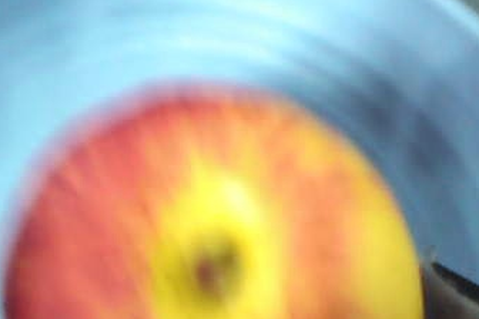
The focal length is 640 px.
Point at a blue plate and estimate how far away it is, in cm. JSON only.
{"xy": [87, 4], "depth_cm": 16.4}
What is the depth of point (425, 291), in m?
0.129
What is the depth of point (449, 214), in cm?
14.8
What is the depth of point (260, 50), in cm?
16.2
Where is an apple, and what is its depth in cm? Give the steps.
Position in the image: (211, 281)
Edges: (4, 290), (419, 290)
Span in the image = 419 - 4 = 415 px
True span ≈ 6.1 cm
Distance = focal length * true span / span in the image = 640 * 6.1 / 415 = 9.4 cm
